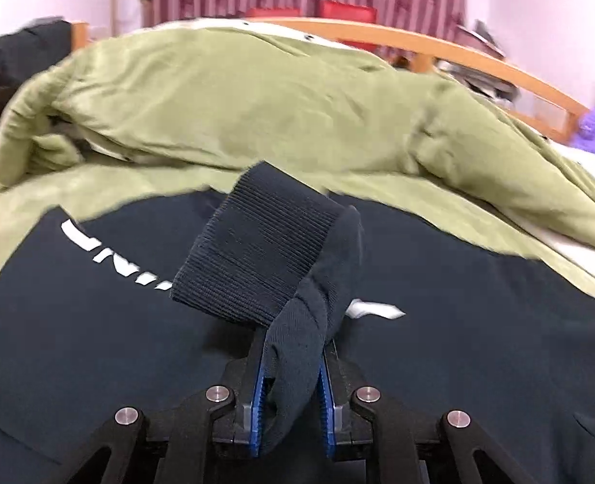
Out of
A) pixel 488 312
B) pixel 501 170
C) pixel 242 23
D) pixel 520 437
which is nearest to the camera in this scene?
pixel 520 437

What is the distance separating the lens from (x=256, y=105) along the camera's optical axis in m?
0.442

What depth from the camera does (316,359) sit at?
4.09 inches

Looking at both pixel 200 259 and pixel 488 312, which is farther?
pixel 488 312

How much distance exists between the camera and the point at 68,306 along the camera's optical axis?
0.200 metres

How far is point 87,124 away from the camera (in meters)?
0.413

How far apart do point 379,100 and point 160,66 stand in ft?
1.273

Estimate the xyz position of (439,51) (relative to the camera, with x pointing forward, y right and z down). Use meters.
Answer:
(0.647, 0.401, -0.546)

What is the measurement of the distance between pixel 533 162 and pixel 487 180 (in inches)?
3.50

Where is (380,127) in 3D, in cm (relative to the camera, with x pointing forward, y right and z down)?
(41.8, 12.5, -17.5)

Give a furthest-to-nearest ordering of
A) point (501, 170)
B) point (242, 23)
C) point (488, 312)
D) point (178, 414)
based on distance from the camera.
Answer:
point (242, 23)
point (501, 170)
point (488, 312)
point (178, 414)

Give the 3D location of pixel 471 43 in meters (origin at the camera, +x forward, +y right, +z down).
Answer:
(1.331, 1.097, -1.284)

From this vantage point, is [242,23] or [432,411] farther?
[242,23]

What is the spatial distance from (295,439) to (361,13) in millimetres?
2120

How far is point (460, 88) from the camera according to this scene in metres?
0.412

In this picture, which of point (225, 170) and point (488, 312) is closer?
point (488, 312)

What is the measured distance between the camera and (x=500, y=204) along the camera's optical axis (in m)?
0.371

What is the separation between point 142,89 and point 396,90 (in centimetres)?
43.2

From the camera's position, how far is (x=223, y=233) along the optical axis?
5.54 inches

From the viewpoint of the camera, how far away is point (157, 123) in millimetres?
423

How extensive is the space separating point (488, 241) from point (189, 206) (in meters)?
0.376

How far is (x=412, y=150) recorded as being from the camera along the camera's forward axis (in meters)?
0.421

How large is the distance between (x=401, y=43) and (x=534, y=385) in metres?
0.830
